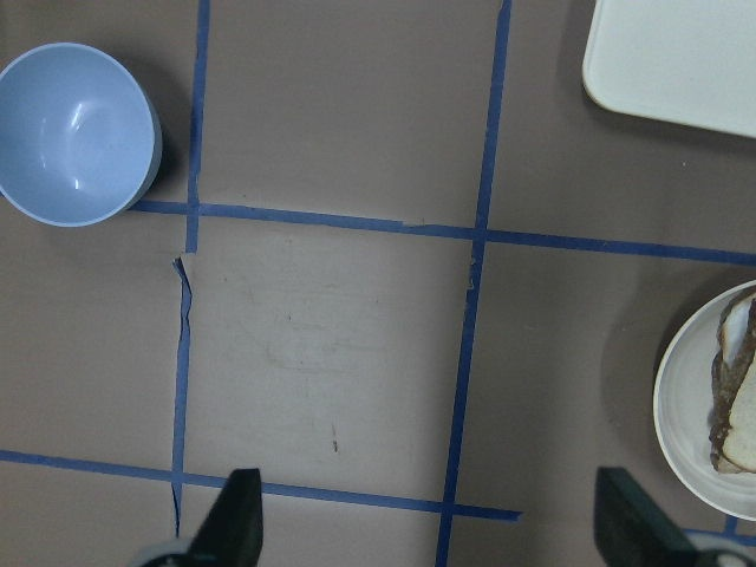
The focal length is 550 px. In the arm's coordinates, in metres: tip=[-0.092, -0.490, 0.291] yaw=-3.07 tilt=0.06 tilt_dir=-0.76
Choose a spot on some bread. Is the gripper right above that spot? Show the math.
Bread: at (734, 369)
Going straight down, the gripper lands at: (414, 329)
Error right in the picture ≈ 0.246 m
Error up in the picture ≈ -0.030 m
Picture right, in the arm's axes = (cos(yaw), sin(yaw)) = (cos(-3.07), sin(-3.07)) = (-0.997, -0.072)
Picture up, in the arm's axes = (-sin(yaw), cos(yaw)) = (0.072, -0.997)
Move = error right × picture right + error up × picture up = 0.246 × (-0.997, -0.072) + (-0.030) × (0.072, -0.997) = (-0.247, 0.012) m
Target = tip + move = (-0.092, -0.490) + (-0.247, 0.012) = (-0.339, -0.478) m
Distance to move = √((-0.247)² + 0.012²) = 0.247 m
Lined up (within 0.02 m)? 0.247 ≥ 0.02, so no
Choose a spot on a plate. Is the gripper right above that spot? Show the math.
Plate: at (683, 401)
Going straight down, the gripper lands at: (414, 329)
Error right in the picture ≈ 0.220 m
Error up in the picture ≈ -0.062 m
Picture right, in the arm's axes = (cos(yaw), sin(yaw)) = (cos(-3.07), sin(-3.07)) = (-0.997, -0.072)
Picture up, in the arm's axes = (-sin(yaw), cos(yaw)) = (0.072, -0.997)
Move = error right × picture right + error up × picture up = 0.220 × (-0.997, -0.072) + (-0.062) × (0.072, -0.997) = (-0.224, 0.046) m
Target = tip + move = (-0.092, -0.490) + (-0.224, 0.046) = (-0.316, -0.444) m
Distance to move = √((-0.224)² + 0.046²) = 0.229 m
Lined up (within 0.02 m)? 0.229 ≥ 0.02, so no
